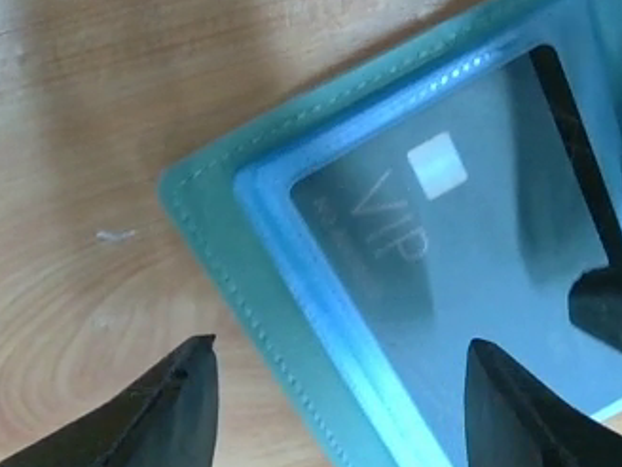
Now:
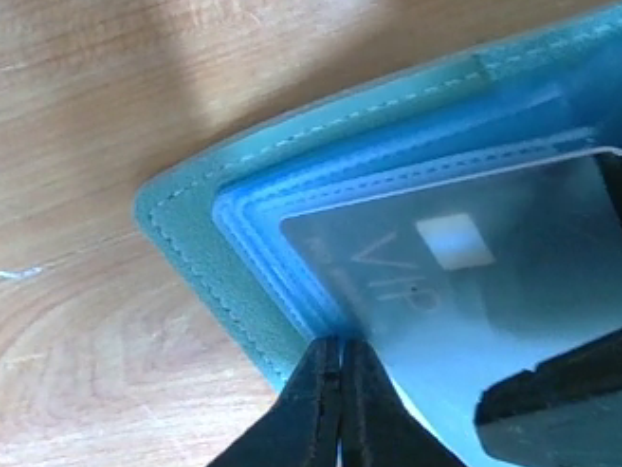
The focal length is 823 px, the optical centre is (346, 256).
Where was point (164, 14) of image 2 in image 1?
[262, 15]
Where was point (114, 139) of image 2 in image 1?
[210, 119]
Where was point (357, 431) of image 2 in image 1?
on the gripper
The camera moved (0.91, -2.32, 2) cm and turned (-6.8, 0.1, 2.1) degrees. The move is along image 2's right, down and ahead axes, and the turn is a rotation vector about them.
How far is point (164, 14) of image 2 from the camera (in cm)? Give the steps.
Match in image 1: (262, 15)
Lens distortion: small
Corrected for the turn = (262, 15) rotated by (6.8, -0.1, -2.1) degrees = (246, -92)
Shift in y = -92 - 14 = -106 px
Pixels from centre = -92 - 256 = -348 px
Depth = (focal length * move down - pixels from centre * move ahead) / shift = (823 * (-2.32) - (-348) * 2) / (-106) = (-1909.36 - (-696)) / (-106) = -1213.36 / (-106) = 11.4 cm
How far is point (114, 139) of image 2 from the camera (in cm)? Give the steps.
Match in image 1: (210, 119)
Lens distortion: small
Corrected for the turn = (210, 119) rotated by (6.8, -0.1, -2.1) degrees = (198, 21)
Shift in y = 21 - 139 = -118 px
Pixels from centre = 21 - 256 = -235 px
Depth = (focal length * move down - pixels from centre * move ahead) / shift = (823 * (-2.32) - (-235) * 2) / (-118) = (-1909.36 - (-470)) / (-118) = -1439.36 / (-118) = 12.2 cm
